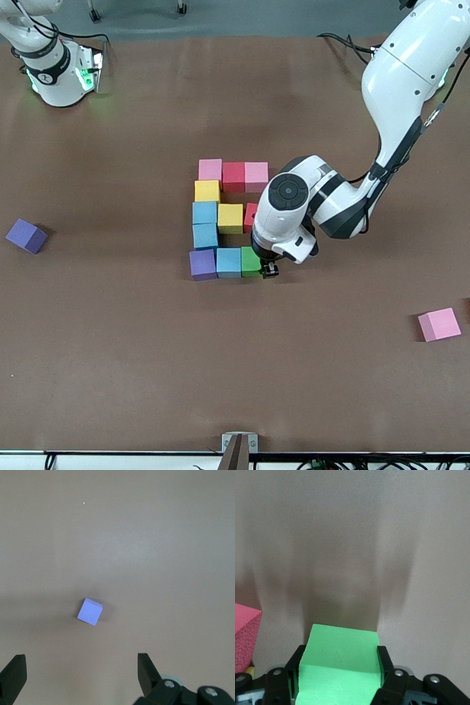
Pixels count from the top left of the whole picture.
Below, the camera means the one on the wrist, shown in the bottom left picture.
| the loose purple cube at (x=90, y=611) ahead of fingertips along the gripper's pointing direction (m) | 0.413 |
